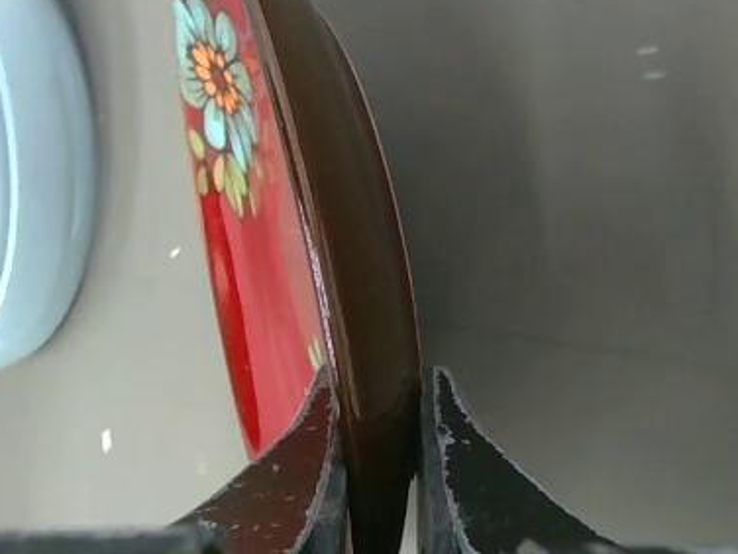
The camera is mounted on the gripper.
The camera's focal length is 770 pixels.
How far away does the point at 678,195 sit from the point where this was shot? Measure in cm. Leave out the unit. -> 14.3
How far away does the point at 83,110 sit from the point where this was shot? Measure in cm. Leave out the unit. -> 28.3
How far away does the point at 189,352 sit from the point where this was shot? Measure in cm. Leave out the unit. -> 25.8
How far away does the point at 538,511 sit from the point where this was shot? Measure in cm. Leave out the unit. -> 7.9
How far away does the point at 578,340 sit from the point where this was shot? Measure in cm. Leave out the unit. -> 16.0
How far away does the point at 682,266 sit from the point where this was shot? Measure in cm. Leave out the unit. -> 14.4
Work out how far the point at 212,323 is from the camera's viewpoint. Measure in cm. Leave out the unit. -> 24.8
